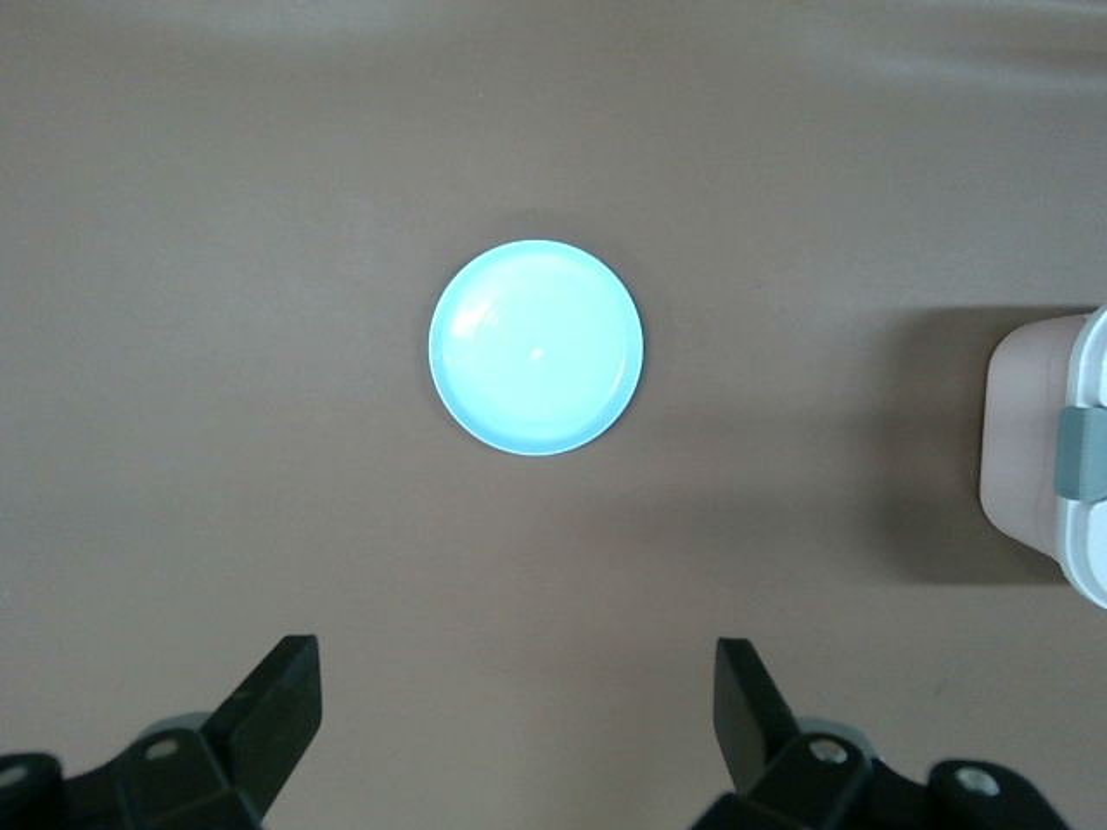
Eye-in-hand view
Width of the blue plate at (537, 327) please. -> 186 millimeters
